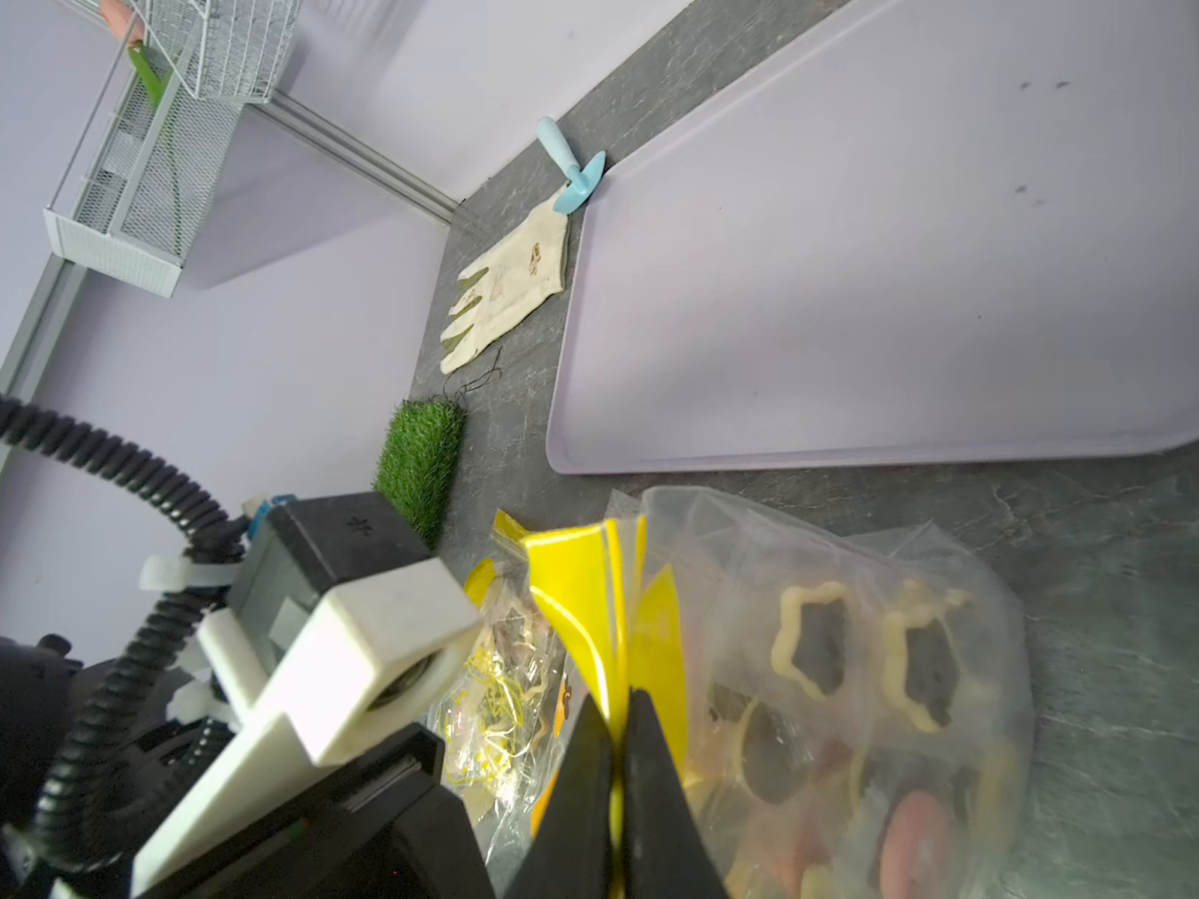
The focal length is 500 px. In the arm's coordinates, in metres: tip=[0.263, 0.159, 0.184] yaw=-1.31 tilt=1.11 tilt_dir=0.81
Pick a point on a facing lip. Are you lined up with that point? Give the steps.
Facing lip: at (587, 607)
Spot straight below the gripper: (920, 699)
Error right in the picture ≈ 0.008 m (as if seen from straight overhead; perspective puts the point's pixel left of the landing spot)
Error up in the picture ≈ 0.019 m
Picture right, in the arm's axes = (cos(yaw), sin(yaw)) = (cos(-1.31), sin(-1.31)) = (0.258, -0.966)
Picture up, in the arm's axes = (-sin(yaw), cos(yaw)) = (0.966, 0.258)
Move = error right × picture right + error up × picture up = 0.008 × (0.258, -0.966) + 0.019 × (0.966, 0.258) = (0.020, -0.003) m
Target = tip + move = (0.263, 0.159) + (0.020, -0.003) = (0.283, 0.156) m
Distance to move = √(0.020² + (-0.003)²) = 0.02022 m
Lined up (within 0.02 m)? 0.02022 ≥ 0.02, so no
